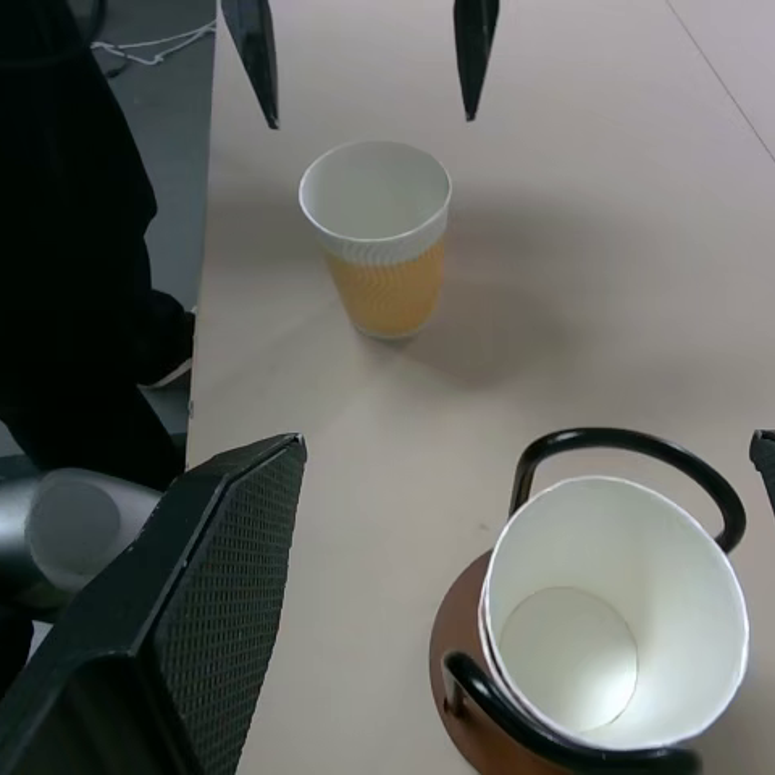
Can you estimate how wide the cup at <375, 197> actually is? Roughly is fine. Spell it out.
Sixty-one millimetres.

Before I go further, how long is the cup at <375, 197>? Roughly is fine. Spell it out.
Ninety-six millimetres.

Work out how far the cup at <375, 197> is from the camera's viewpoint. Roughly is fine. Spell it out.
Three hundred twenty-seven millimetres.

